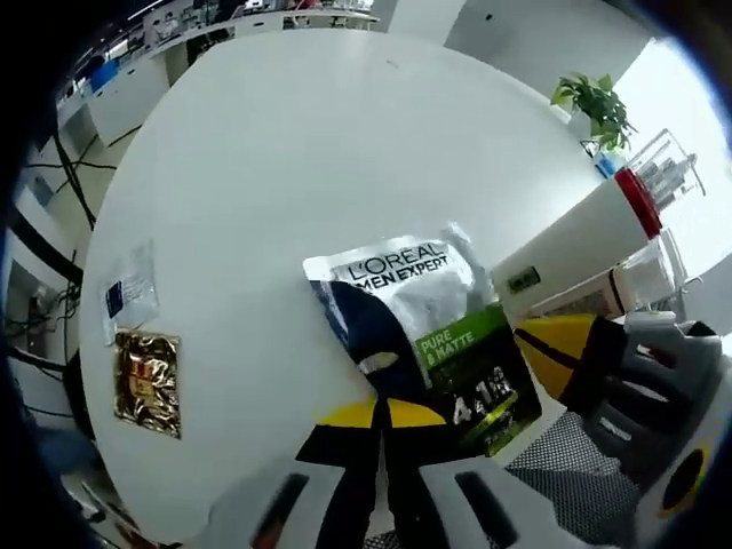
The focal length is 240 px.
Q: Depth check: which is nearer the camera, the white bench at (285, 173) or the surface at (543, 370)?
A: The surface at (543, 370).
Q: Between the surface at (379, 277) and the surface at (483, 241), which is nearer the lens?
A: The surface at (379, 277).
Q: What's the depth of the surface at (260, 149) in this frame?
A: About 6.5in.
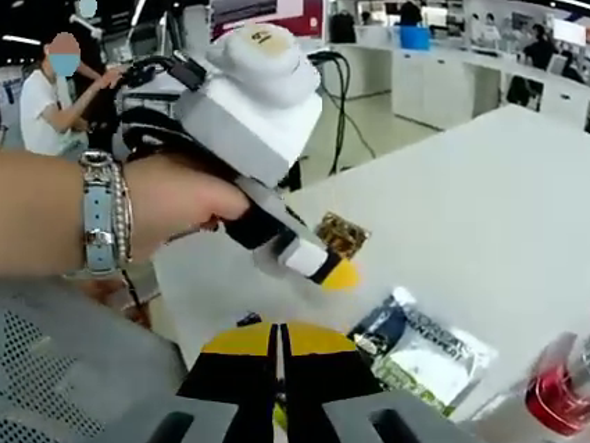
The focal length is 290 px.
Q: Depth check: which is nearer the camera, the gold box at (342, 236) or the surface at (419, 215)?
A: The gold box at (342, 236).
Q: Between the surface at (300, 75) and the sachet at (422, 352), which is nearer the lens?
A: The surface at (300, 75).
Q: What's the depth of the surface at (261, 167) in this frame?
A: About 5.9in.
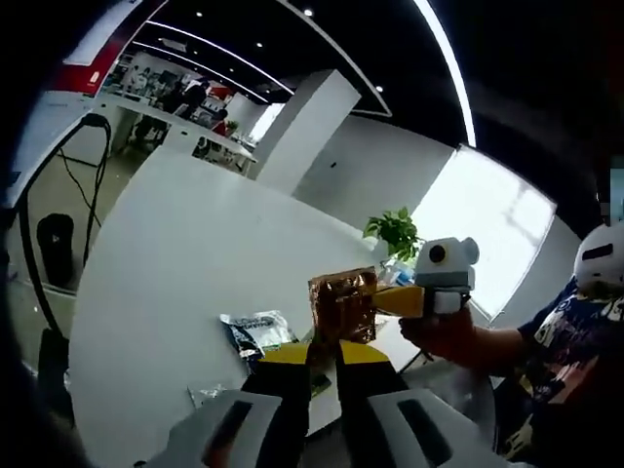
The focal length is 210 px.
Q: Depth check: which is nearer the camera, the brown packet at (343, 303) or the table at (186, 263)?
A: The brown packet.
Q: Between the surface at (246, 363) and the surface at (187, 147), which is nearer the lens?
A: The surface at (246, 363).
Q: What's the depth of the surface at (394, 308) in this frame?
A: About 5.7in.
